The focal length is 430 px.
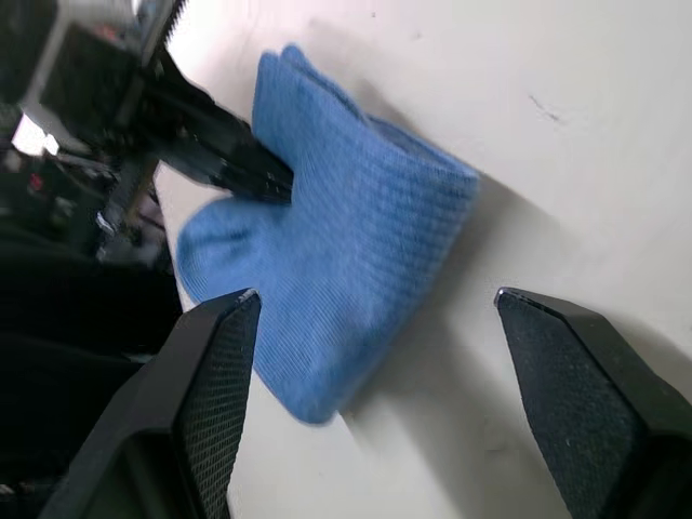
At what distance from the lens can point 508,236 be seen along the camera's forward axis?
0.107m

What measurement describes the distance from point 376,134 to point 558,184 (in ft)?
0.154

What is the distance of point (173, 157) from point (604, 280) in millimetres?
156

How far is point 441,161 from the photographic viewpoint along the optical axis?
0.116 metres

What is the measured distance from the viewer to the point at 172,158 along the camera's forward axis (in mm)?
171

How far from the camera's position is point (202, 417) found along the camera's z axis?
0.214 ft

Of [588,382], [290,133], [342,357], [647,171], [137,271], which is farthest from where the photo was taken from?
[137,271]

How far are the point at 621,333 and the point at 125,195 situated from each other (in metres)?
0.172

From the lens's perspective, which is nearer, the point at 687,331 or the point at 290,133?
the point at 687,331

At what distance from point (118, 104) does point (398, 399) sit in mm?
140

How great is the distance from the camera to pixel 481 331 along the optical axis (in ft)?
0.348

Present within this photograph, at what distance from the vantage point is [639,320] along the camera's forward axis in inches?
3.20

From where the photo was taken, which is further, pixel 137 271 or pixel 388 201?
pixel 137 271

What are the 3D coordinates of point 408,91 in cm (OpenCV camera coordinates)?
(2.2, -5.8, 14.8)

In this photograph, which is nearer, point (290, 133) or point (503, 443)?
point (503, 443)

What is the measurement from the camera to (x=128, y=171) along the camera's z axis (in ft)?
0.550

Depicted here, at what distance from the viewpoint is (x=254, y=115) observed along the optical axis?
0.159 metres

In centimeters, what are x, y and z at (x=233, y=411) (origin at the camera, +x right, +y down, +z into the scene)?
(-2.2, 3.0, 8.1)

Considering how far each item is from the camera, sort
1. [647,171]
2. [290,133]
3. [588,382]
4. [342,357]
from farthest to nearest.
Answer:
[290,133], [342,357], [647,171], [588,382]

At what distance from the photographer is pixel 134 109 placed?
156 mm

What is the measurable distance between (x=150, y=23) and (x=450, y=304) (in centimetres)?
13.9

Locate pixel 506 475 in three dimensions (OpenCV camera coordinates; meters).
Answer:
(0.036, 0.049, 0.093)

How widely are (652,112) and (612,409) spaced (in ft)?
0.224
